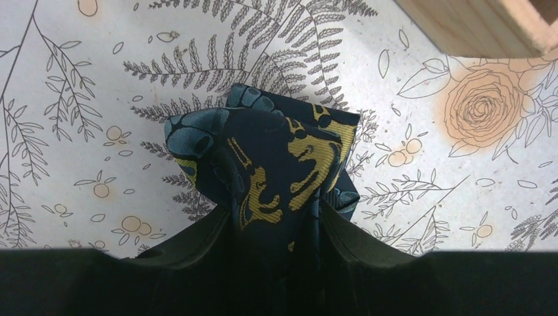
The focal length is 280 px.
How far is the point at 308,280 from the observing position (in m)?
0.101

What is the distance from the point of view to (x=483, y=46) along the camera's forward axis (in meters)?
0.101

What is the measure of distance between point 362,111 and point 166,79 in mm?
94

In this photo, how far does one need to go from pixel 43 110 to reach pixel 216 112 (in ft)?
0.309

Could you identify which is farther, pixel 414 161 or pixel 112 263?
pixel 414 161

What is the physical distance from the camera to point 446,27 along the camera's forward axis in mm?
108

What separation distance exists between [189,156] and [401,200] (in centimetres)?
11.7

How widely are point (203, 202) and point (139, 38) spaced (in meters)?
0.084

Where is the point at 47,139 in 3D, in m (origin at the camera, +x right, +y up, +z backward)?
(-0.115, 0.010, -0.138)

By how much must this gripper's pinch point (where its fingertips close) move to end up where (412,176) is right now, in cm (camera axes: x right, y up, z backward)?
(7.4, 1.0, -0.4)

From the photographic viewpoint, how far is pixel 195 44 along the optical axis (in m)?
0.124

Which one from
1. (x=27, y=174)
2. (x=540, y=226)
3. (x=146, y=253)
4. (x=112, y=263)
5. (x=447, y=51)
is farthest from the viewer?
(x=540, y=226)

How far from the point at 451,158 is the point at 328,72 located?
0.269 feet

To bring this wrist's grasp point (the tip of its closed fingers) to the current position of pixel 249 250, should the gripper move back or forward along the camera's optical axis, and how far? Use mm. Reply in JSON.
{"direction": "back", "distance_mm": 48}

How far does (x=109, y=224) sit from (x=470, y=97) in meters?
0.202

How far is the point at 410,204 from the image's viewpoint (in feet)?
0.524

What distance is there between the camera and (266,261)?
3.92 inches

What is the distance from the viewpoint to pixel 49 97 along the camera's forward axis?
13.0 centimetres

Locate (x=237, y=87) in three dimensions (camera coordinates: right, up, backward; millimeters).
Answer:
(-19, 33, -128)

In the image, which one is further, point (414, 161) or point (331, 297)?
point (414, 161)

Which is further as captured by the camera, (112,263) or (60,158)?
(60,158)

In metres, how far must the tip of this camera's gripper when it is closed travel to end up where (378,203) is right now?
0.058

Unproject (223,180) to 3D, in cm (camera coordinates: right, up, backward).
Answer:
(-2.2, -0.8, -10.9)

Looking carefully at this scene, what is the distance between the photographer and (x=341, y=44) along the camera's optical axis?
0.416 feet

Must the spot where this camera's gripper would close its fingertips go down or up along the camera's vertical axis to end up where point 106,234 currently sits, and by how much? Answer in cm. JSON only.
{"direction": "down", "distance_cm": 2.3}

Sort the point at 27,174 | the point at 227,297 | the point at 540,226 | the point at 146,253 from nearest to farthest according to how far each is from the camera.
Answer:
the point at 146,253 → the point at 227,297 → the point at 27,174 → the point at 540,226

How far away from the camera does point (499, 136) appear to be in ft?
0.480
